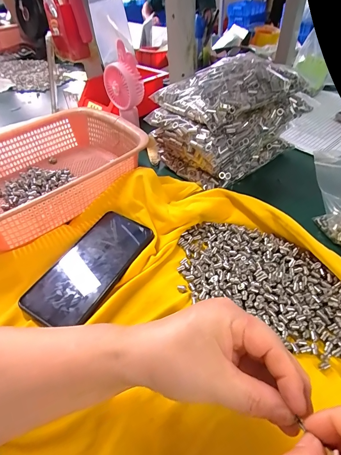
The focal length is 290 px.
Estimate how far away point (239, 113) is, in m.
0.406
